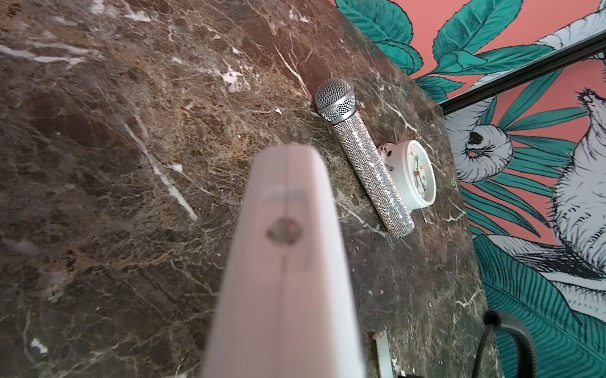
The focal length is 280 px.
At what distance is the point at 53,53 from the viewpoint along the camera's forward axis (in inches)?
7.12

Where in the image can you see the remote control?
(284,280)

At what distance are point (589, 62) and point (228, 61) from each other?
2.883 ft

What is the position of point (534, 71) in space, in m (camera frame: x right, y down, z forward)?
(0.605, -0.289, 0.747)

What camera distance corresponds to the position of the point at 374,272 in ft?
1.287

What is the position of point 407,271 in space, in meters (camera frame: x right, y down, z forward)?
(0.163, 0.120, 0.458)

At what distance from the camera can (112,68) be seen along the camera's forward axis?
0.206 meters

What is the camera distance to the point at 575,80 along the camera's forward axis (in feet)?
2.305

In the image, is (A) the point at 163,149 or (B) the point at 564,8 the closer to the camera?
(A) the point at 163,149

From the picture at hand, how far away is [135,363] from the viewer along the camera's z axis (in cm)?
18.1

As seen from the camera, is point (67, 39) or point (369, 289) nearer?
point (67, 39)

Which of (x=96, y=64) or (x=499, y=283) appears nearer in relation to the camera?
(x=96, y=64)

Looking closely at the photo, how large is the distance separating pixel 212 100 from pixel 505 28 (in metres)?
0.710

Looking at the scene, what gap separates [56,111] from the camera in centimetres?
17.6

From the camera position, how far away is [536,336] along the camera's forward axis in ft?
2.264

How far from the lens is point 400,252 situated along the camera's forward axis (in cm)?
45.9

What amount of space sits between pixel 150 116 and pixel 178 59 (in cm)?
6.3

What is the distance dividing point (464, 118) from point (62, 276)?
3.210 ft
